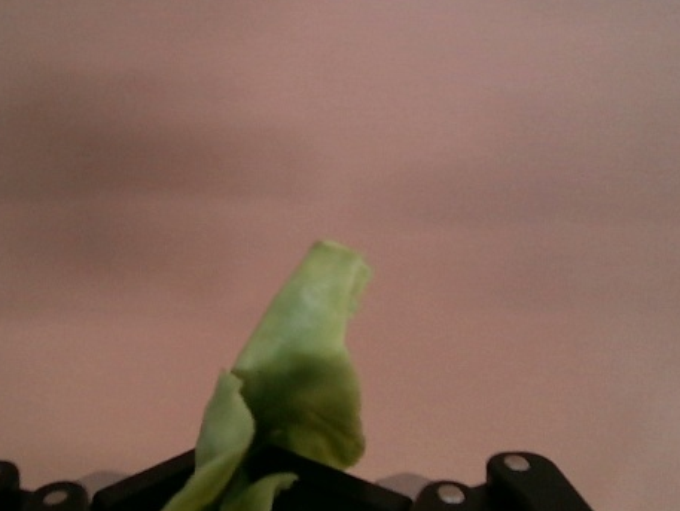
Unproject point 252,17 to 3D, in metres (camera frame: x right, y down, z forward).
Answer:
(-0.041, -0.110, 0.256)

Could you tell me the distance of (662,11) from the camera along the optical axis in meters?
0.28

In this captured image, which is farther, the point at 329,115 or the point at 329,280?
the point at 329,115

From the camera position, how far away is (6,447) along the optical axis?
395 millimetres

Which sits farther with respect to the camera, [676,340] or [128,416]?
[676,340]

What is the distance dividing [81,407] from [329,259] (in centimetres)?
31.9

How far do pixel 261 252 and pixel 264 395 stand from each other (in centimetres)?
20.5

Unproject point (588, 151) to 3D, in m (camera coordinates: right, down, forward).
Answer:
(0.135, -0.057, 0.322)

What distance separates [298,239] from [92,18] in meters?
0.16

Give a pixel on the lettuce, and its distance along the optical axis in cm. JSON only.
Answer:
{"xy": [290, 374], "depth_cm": 13.1}

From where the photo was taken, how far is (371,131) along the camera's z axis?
0.30 meters

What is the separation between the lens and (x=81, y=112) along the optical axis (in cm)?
26.9

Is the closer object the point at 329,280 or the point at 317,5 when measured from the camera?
the point at 329,280

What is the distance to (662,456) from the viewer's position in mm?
502

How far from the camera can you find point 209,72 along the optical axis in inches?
10.55

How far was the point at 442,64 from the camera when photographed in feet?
0.93

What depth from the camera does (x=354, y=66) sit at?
277 millimetres

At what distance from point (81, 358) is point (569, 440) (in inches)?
14.54
